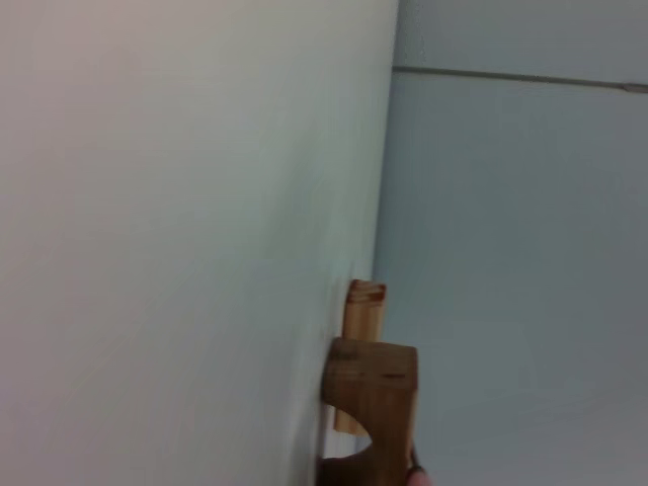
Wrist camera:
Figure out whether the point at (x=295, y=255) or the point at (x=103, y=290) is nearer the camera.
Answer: The point at (x=103, y=290) is the nearer one.
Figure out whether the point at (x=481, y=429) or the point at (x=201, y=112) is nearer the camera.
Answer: The point at (x=201, y=112) is the nearer one.
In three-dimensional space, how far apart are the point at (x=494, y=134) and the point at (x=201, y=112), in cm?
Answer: They're about 41.8 cm apart.
